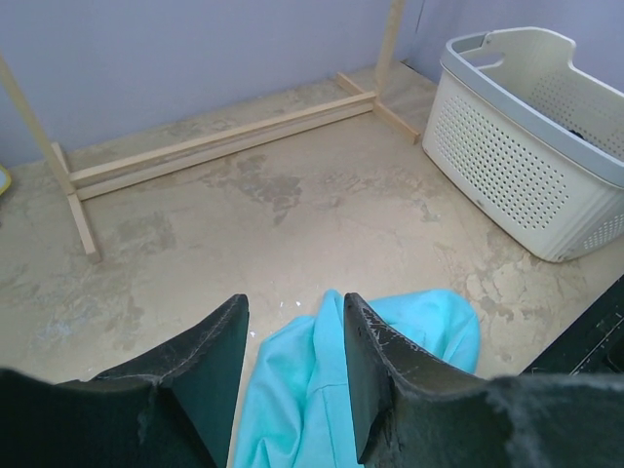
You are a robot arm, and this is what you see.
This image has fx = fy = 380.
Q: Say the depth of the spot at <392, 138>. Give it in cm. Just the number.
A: 75.6
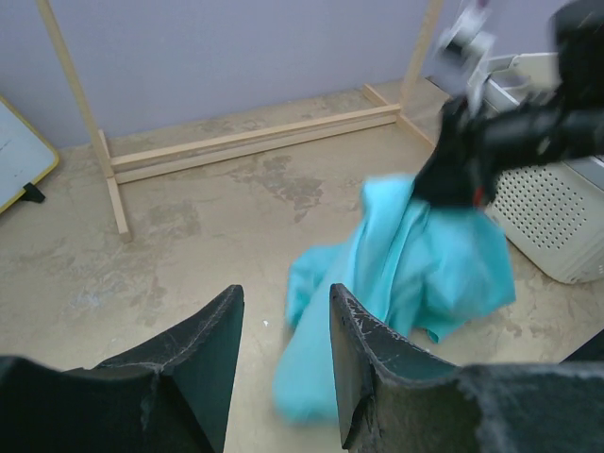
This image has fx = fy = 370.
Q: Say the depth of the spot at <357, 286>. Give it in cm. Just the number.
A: 35.5
